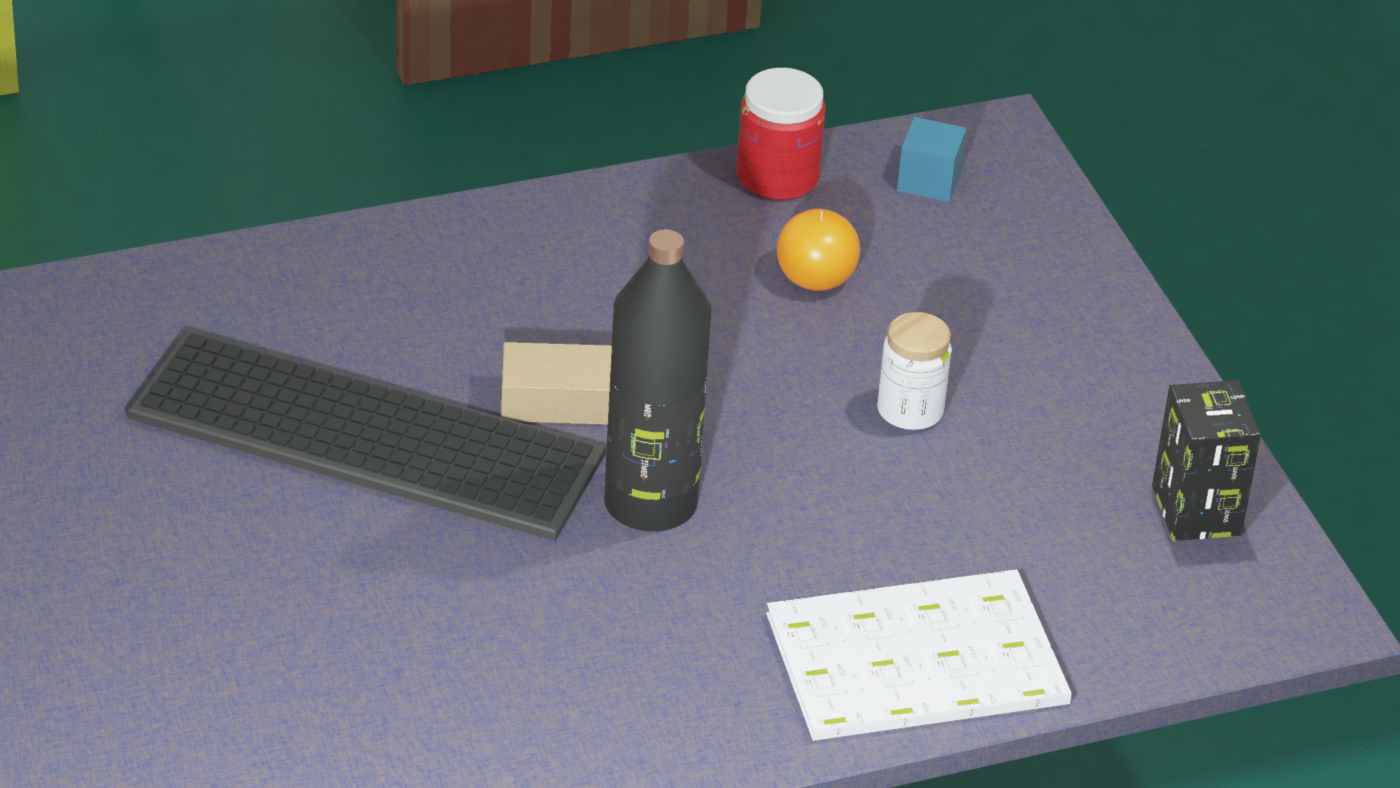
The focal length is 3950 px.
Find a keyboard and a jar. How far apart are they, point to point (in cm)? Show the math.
Keyboard: pixel (369, 434), depth ≈ 371.6 cm
Jar: pixel (914, 371), depth ≈ 373.1 cm
Difference across the image ≈ 51.7 cm
Depth difference = 373.1 − 371.6 = 1.5 cm
Straight-line distance = √(difference across the image² + depth difference²) = √(51.7² + 1.5²) = 51.7 cm
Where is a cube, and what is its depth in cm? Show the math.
Position in the image: (931, 159)
Edge pixels: (924, 195), (939, 122)
Apparent size = √((939 − 924)² + (195 − 122)²) = 75 px
Physical size ≈ 7.7 cm
Distance from the camera = focal length × physical size ÷ apparent size = 3950 × 7.7 ÷ 75 = 405.5 cm
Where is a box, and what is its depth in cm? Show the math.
Position in the image: (1206, 460)
Edge pixels: (1192, 539), (1220, 381)
Apparent size = √((1220 − 1192)² + (539 − 381)²) = 160 px
Physical size ≈ 15.1 cm
Distance from the camera = focal length × physical size ÷ apparent size = 3950 × 15.1 ÷ 160 = 372.8 cm
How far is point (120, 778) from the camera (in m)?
3.391
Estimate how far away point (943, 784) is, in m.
4.443
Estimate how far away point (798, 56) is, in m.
5.475
